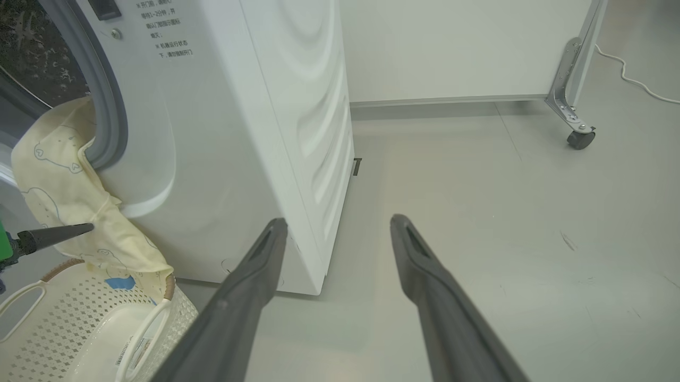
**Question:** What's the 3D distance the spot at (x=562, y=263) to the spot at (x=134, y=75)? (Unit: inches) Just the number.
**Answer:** 26.8

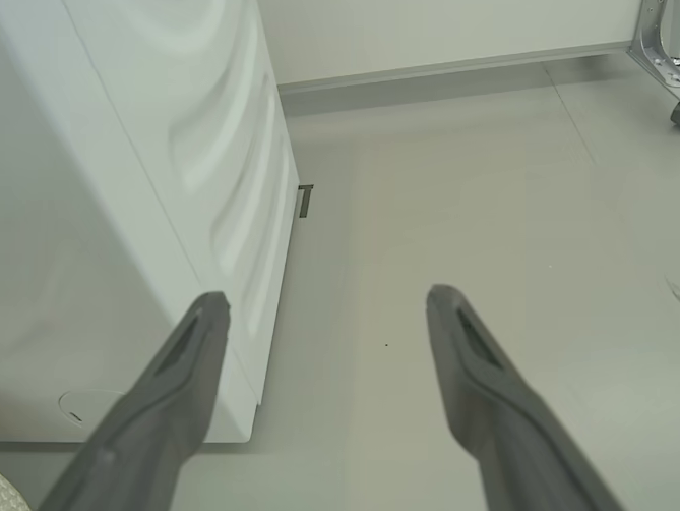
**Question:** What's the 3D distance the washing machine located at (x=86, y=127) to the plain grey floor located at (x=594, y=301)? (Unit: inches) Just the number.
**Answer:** 21.1

